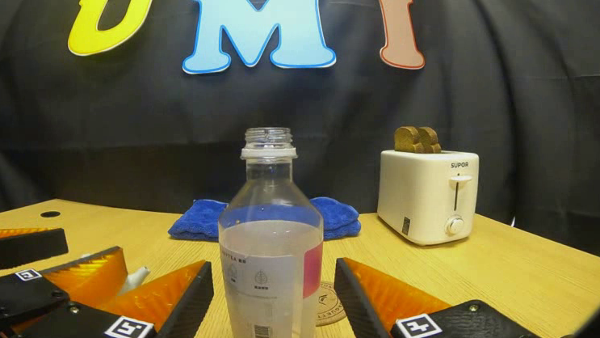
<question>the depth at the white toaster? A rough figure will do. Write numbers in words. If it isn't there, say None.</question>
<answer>Fifteen inches.</answer>
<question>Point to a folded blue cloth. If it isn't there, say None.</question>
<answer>(339, 217)</answer>
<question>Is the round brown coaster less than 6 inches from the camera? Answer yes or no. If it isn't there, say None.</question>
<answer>No.</answer>
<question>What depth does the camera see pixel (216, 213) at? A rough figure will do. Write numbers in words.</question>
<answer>Twenty inches.</answer>
